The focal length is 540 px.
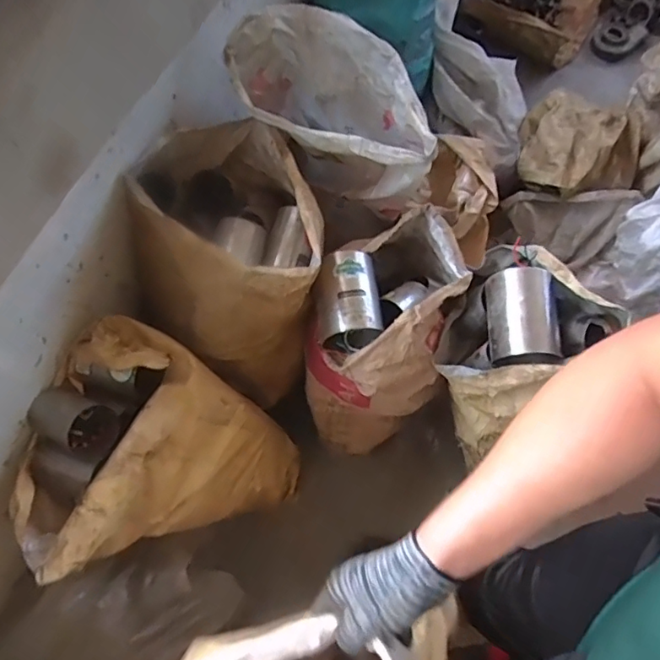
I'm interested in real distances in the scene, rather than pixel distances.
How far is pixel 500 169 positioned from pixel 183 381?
3.974 ft

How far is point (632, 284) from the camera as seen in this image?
1.437 metres

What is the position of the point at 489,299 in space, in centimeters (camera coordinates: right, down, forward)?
(30.4, -5.8, 101.8)

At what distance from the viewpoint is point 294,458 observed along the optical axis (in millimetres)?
1335

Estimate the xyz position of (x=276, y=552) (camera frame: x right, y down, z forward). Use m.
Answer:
(-0.129, 0.539, 1.295)

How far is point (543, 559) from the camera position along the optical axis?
72.4cm

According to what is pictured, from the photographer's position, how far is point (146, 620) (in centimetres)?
105.5

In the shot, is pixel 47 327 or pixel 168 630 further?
pixel 168 630

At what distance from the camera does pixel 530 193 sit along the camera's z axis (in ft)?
5.083

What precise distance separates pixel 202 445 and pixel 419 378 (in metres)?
0.439

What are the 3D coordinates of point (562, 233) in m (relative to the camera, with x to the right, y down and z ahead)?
(0.686, -0.284, 1.582)

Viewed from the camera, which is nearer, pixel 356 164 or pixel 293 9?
pixel 293 9

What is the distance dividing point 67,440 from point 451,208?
1039 mm

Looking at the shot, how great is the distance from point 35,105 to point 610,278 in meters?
1.395

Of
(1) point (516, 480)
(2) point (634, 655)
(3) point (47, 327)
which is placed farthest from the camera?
(3) point (47, 327)

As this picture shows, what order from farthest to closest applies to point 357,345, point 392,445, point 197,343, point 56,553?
point 392,445 > point 197,343 > point 357,345 > point 56,553

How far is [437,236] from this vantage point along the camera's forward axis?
1108 mm

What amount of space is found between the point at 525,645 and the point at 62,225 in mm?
971

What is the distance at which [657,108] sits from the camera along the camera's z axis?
5.693ft

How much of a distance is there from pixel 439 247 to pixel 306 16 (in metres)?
0.522

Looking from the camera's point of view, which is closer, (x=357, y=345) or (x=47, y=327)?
(x=47, y=327)

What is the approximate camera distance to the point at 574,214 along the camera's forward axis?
5.020ft

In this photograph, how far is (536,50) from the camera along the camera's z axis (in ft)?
6.877
